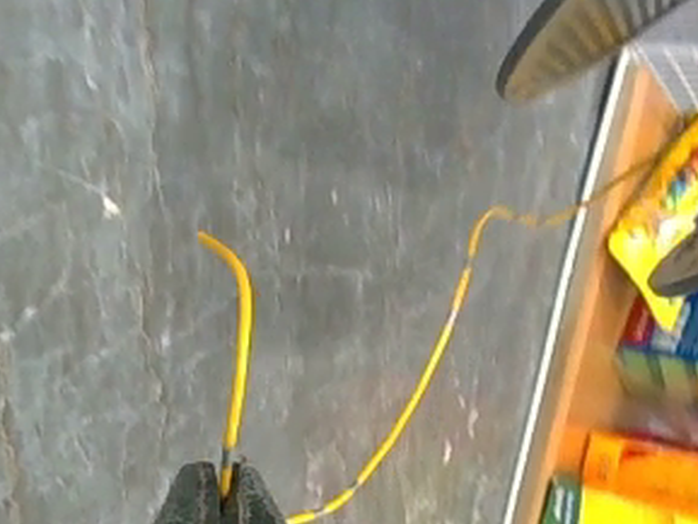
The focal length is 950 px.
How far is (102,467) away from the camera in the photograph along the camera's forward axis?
0.229 meters

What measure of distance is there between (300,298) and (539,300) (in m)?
0.205

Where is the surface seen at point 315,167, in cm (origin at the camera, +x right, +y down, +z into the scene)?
(-1.1, -2.8, 29.0)

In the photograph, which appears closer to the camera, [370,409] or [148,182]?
[148,182]

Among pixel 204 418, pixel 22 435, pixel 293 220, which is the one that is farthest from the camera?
pixel 293 220

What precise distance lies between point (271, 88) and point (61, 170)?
7.8 centimetres

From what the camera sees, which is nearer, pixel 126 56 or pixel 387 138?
pixel 126 56

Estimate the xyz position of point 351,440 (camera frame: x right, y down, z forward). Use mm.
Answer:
(1, 64, 337)

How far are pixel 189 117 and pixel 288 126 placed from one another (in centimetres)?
4.3

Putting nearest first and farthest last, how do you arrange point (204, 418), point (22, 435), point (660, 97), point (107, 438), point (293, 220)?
1. point (22, 435)
2. point (107, 438)
3. point (204, 418)
4. point (293, 220)
5. point (660, 97)

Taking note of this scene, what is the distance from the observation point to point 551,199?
1.514ft

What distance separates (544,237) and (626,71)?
0.318 ft

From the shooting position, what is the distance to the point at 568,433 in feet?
1.670

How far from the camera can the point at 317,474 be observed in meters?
0.320

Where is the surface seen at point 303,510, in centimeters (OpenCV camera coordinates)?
(-1.6, 8.5, 31.6)

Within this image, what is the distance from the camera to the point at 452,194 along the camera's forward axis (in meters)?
0.372

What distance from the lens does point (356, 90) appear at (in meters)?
0.304

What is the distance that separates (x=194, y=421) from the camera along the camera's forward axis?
259mm

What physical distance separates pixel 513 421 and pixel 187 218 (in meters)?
0.273

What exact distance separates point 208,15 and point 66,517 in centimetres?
12.9

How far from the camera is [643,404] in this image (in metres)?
0.579

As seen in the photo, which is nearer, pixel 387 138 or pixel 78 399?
pixel 78 399

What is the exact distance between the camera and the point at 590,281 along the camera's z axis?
491 millimetres
